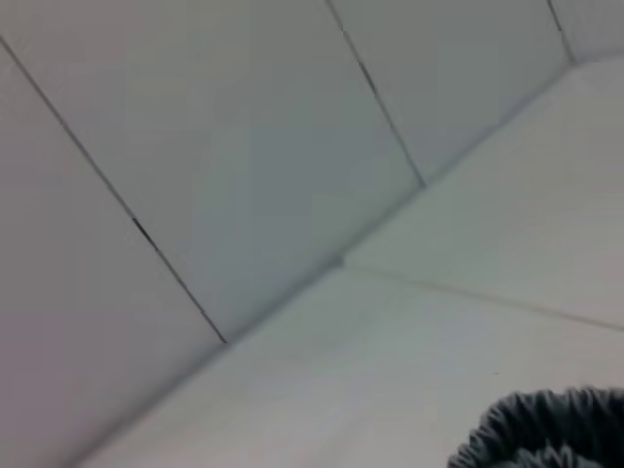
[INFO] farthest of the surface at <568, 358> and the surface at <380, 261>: the surface at <380, 261>
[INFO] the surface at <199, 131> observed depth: 0.77 m
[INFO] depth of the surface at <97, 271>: 0.73 m
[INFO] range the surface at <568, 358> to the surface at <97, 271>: 0.54 m
